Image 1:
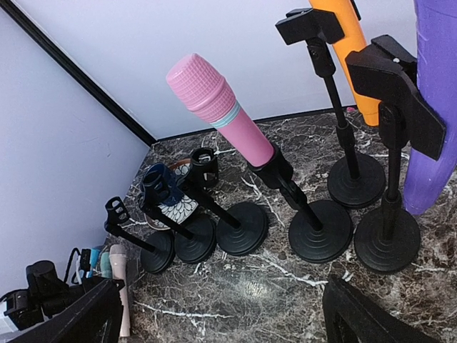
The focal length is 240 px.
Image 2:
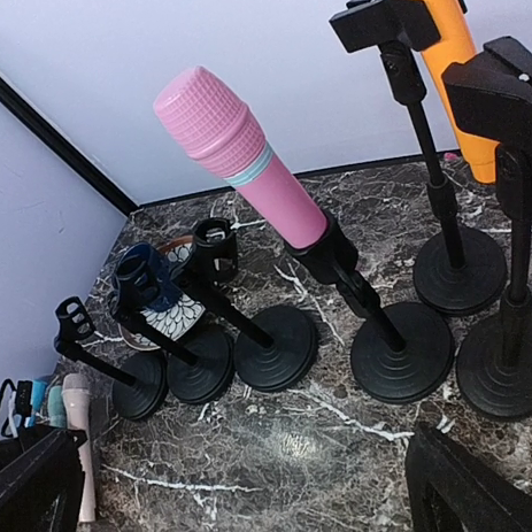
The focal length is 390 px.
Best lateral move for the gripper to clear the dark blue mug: right.
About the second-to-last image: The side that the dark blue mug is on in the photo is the left.
